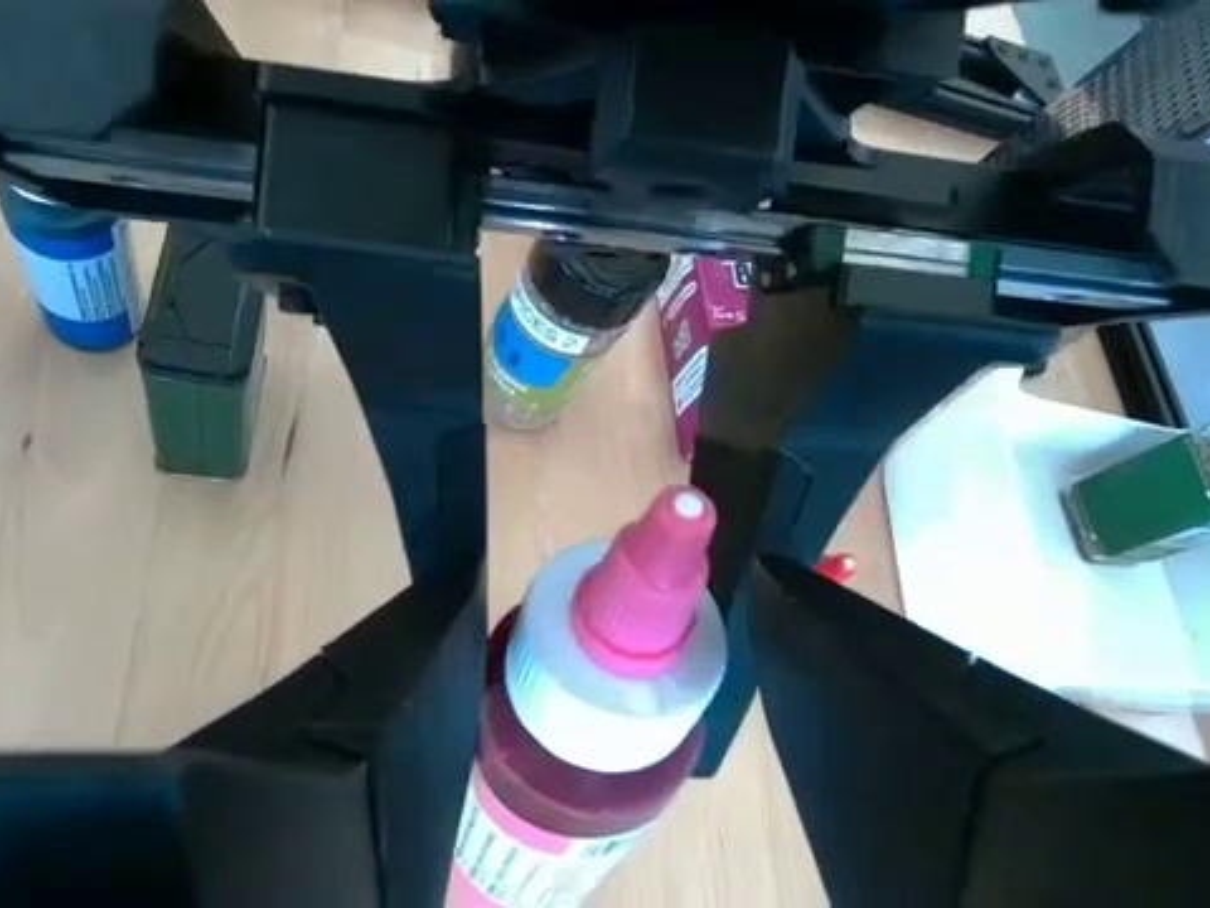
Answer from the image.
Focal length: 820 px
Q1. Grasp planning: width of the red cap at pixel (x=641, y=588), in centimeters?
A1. 1.2

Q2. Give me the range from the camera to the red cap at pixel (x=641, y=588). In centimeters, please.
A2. 9.3

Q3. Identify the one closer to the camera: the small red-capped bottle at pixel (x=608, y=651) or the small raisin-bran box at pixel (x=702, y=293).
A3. small red-capped bottle

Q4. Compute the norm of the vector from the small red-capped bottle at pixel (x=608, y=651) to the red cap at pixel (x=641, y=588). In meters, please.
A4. 0.010

